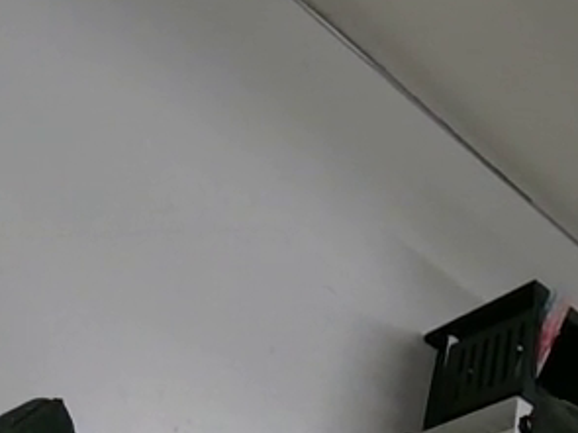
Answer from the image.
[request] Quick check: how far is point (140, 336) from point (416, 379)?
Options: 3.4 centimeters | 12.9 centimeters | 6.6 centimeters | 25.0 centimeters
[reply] 25.0 centimeters
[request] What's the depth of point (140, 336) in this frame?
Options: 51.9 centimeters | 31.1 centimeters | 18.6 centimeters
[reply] 51.9 centimeters
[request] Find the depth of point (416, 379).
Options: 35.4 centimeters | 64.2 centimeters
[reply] 64.2 centimeters
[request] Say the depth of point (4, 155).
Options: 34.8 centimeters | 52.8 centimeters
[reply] 52.8 centimeters
